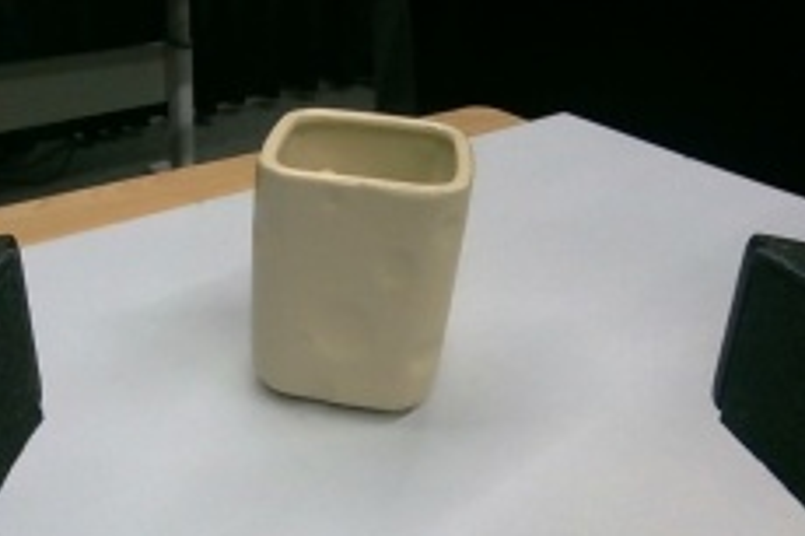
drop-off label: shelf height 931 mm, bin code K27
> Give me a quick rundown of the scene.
A cream, open-topped container with rounded corners and dimpled sides stands on a white sheet over a wooden table. Dark gripper fingers show at the left and right edges. The background is mostly dark, with a grey upright pole at the upper left.
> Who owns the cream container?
I can't tell who owns it from a photo.
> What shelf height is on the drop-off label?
The label gives a shelf height of 931 mm.
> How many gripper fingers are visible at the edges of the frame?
Two gripper fingers
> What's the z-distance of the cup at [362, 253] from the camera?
Around 11.3 inches
